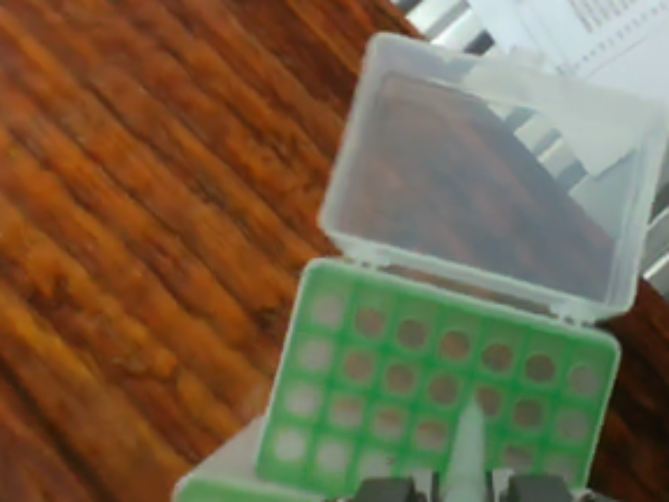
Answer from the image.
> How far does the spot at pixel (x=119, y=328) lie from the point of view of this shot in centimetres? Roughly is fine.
Maybe 59 centimetres.
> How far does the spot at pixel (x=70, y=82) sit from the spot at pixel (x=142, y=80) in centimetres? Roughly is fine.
About 4 centimetres apart.
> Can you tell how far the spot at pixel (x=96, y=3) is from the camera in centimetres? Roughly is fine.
The depth is 57 centimetres.
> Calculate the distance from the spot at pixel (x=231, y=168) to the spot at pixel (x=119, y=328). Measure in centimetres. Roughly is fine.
Looks like 10 centimetres.
